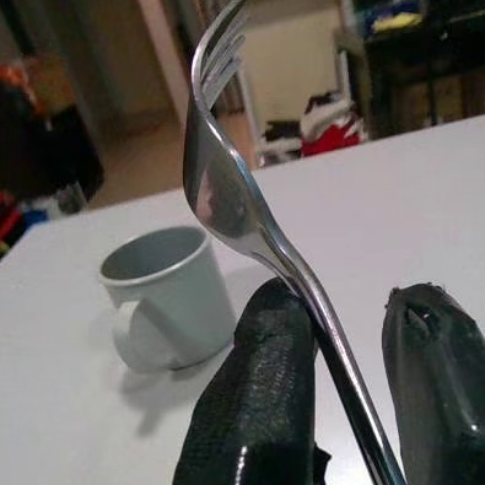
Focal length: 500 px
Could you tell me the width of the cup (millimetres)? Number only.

77

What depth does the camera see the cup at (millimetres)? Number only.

327

